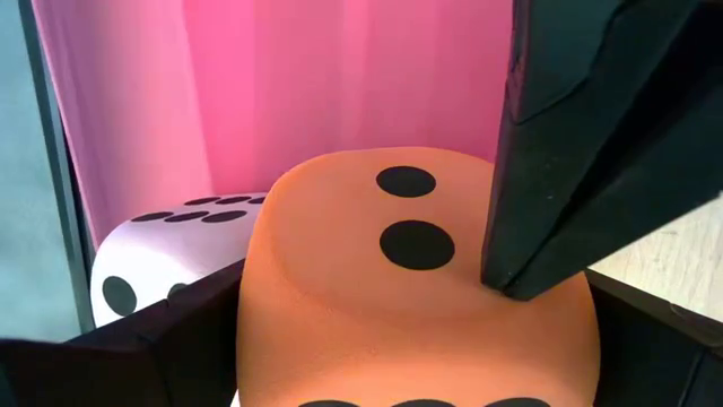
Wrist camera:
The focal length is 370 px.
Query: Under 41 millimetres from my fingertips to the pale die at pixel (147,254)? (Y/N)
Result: N
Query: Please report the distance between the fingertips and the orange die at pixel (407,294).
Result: 38 millimetres
